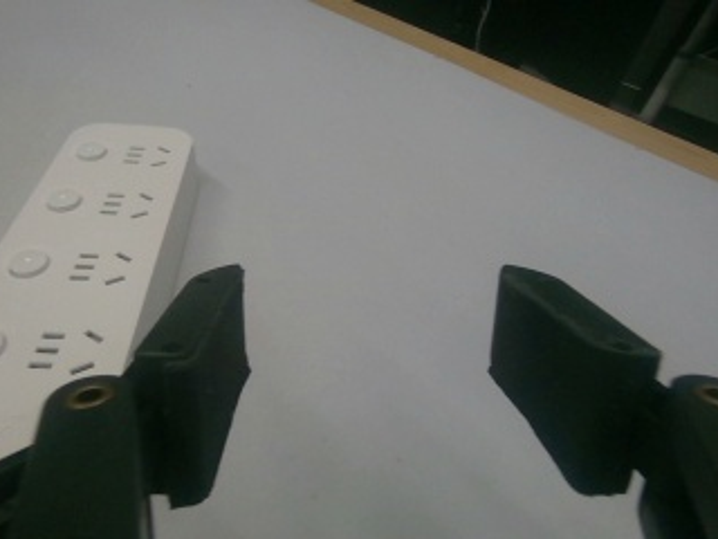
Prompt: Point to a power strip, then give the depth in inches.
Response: (54, 279), 7.3 in

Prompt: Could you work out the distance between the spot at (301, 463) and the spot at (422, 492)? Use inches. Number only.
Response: 1.9

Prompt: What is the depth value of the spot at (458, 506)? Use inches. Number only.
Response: 7.3

